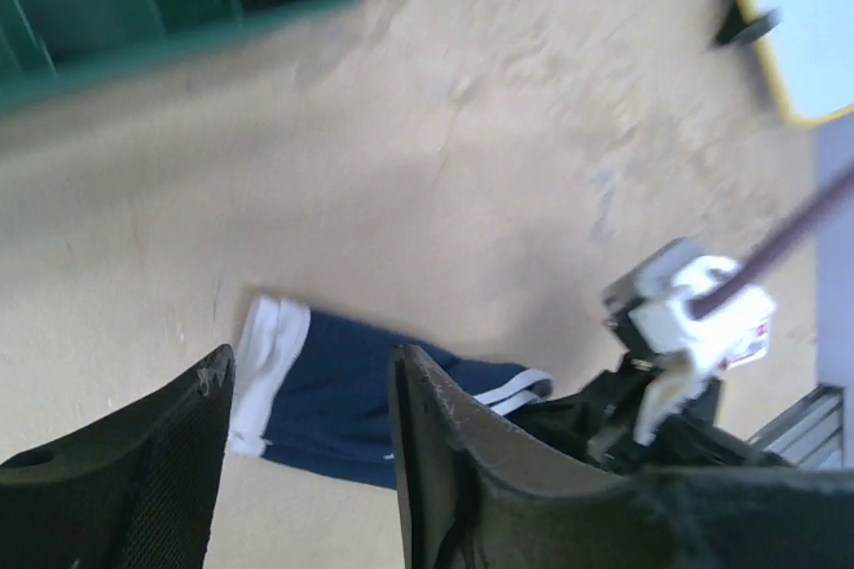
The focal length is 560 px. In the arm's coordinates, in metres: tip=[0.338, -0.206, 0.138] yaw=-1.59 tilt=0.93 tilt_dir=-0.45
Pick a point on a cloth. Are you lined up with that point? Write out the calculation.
Cloth: at (311, 356)
Spot straight below the gripper: (200, 313)
Error right in the image ≈ 0.057 m
Error up in the image ≈ -0.024 m
Image right, in the arm's axes = (cos(yaw), sin(yaw)) = (cos(-1.59), sin(-1.59)) = (-0.019, -1.000)
Image up, in the arm's axes = (-sin(yaw), cos(yaw)) = (1.000, -0.019)
Move = error right × image right + error up × image up = 0.057 × (-0.019, -1.000) + (-0.024) × (1.000, -0.019) = (-0.025, -0.057) m
Target = tip + move = (0.338, -0.206) + (-0.025, -0.057) = (0.313, -0.263) m
Length of the move = √((-0.025)² + (-0.057)²) = 0.062 m
Lined up (within 0.02 m)? 0.062 ≥ 0.02, so no
